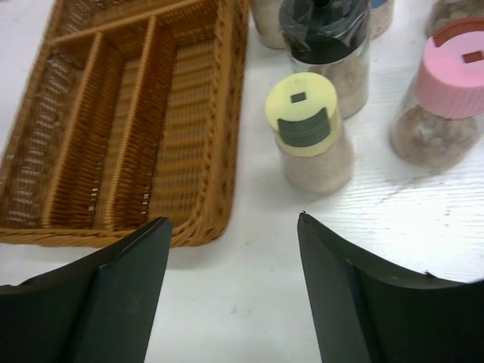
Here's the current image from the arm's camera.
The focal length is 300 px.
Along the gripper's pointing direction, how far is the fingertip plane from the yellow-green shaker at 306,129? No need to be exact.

About 6 centimetres.

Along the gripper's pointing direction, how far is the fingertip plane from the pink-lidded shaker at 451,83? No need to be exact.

About 6 centimetres.

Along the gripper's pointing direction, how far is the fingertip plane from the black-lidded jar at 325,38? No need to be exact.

About 12 centimetres.

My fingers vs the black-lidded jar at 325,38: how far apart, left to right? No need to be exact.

Estimate: 6 centimetres to the right.

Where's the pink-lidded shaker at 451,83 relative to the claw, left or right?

Right!

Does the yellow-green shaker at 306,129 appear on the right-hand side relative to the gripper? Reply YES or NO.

YES.

